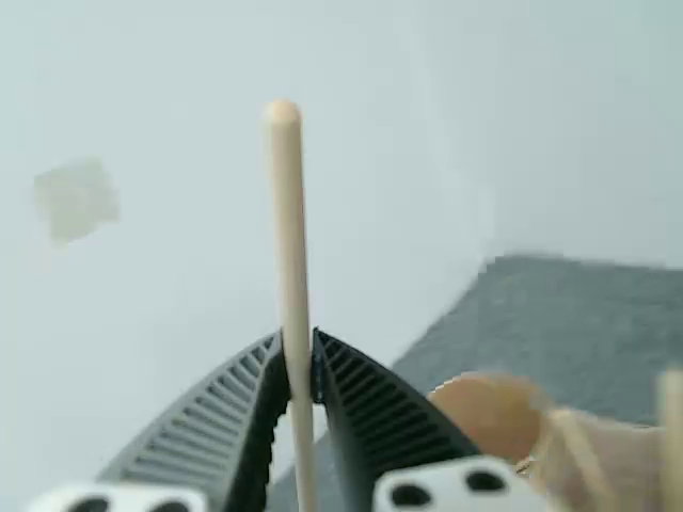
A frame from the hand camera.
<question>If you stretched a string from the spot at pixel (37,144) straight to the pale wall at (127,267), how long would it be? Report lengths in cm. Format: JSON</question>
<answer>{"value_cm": 11.9}</answer>
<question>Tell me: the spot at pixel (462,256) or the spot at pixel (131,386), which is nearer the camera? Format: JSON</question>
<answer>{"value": "spot at pixel (131,386)"}</answer>
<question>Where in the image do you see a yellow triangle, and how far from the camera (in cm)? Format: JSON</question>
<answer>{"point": null, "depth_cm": null}</answer>
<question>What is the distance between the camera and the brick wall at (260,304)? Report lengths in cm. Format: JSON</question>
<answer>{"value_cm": null}</answer>
